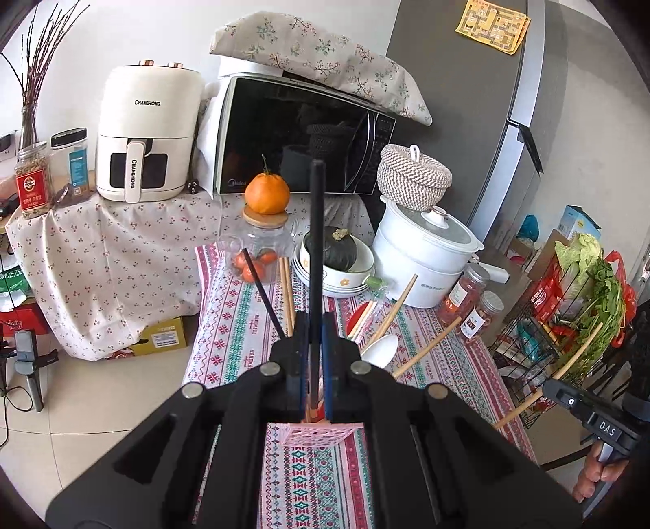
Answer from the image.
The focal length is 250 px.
Prompt: Which is more close to camera, the white spoon at <380, 350> or the microwave at <301, 138>?
Response: the white spoon

Prompt: distance the microwave at <301, 138> and the white spoon at <380, 350>
Response: 44.7 centimeters

Prompt: the pink lattice utensil holder at <321, 434> further than 16 centimeters from cam
Return a boolean.
Response: true

Prompt: Need the closer of pixel <219, 361> and pixel <188, 202> to the camera.
Response: pixel <219, 361>

Prompt: Please give distance of the pink lattice utensil holder at <321, 434> from pixel <300, 244>.
Response: 35.0 centimeters

Prompt: Pixel <188, 202> is how far from pixel <219, 361>?
Response: 34.6 centimeters

Prompt: From this vantage point, how far off is pixel <167, 183>?
Response: 42.6 centimeters

